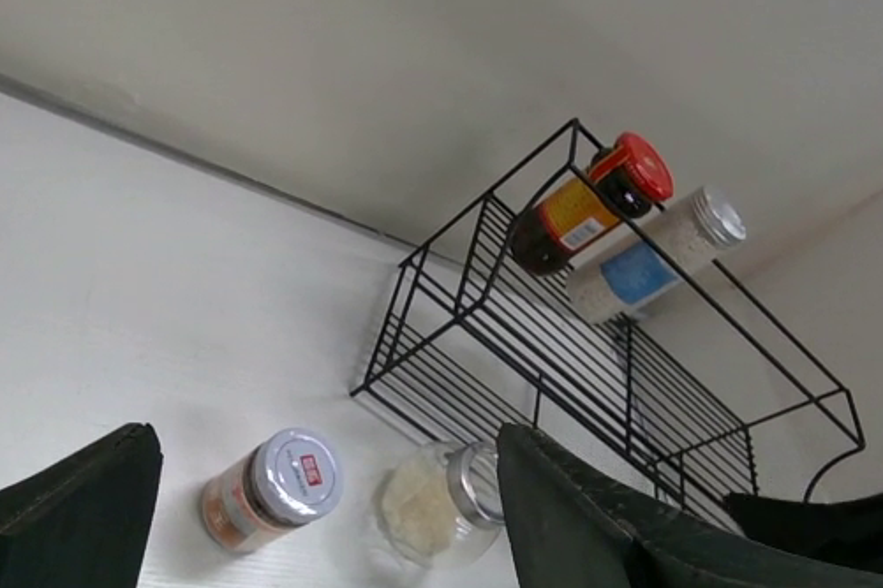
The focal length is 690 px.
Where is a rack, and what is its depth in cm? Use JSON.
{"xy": [707, 458], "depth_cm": 91.9}
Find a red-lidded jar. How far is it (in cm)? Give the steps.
Position in the image: (628, 175)
Edge pixels: (520, 263), (659, 155)
Apparent span = √((659 − 520)² + (263 − 155)²) = 176 px
Physical span ≈ 14.4 cm
Depth = focal length × physical span / apparent span = 690 × 14.4 / 176 = 56.5 cm
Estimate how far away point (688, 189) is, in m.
0.798
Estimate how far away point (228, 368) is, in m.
0.560
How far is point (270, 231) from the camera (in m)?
0.662
